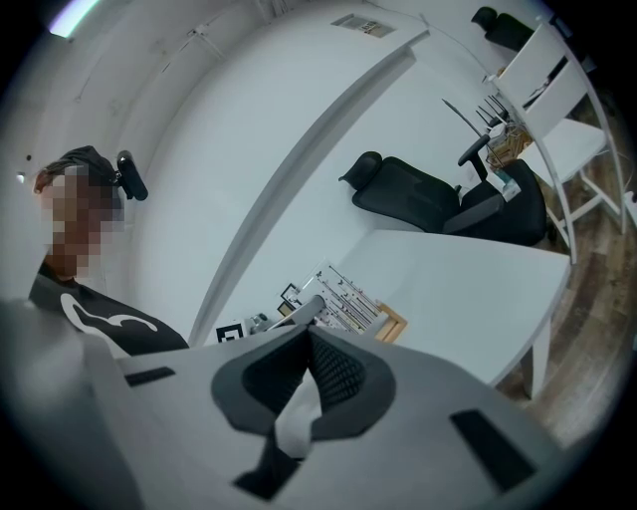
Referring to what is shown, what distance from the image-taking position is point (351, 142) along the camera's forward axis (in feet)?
2.951

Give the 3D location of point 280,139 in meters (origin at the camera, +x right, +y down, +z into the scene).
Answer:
(-0.235, -0.748, 0.836)

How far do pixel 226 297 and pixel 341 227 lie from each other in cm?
122.8

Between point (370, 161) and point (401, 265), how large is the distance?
763 millimetres

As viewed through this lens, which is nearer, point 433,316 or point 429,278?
point 433,316

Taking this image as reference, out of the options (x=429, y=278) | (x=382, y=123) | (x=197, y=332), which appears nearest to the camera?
(x=429, y=278)

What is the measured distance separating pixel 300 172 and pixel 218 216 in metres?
0.693

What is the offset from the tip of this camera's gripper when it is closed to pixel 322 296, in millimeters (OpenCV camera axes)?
(19, 23, 158)

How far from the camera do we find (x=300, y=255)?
1103 millimetres

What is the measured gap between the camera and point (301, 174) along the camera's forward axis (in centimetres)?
100.1

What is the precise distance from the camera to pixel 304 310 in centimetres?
24.0

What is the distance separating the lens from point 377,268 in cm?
50.7

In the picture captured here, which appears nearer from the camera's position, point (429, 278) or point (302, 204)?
point (429, 278)

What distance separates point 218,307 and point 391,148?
2.048 meters

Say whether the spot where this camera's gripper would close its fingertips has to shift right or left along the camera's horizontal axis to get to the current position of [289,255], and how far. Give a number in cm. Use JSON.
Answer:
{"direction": "left", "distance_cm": 19.5}

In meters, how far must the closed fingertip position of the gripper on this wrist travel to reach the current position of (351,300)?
0.168

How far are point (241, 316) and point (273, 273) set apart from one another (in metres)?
0.597

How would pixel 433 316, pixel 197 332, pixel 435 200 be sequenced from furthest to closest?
1. pixel 197 332
2. pixel 435 200
3. pixel 433 316

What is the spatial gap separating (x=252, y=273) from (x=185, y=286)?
2.564ft

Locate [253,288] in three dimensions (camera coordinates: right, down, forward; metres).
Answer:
(-0.537, 0.293, 1.218)

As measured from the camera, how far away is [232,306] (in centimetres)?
130.1

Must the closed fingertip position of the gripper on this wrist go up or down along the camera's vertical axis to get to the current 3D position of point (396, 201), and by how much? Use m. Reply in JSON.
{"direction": "up", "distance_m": 0.332}

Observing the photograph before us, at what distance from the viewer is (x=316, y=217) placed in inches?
40.91

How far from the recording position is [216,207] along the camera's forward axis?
1001 mm

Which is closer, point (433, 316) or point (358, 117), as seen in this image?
point (433, 316)

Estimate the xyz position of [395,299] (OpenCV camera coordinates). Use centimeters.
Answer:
(18.0, 10.2, 31.1)

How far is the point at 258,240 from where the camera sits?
1.140m
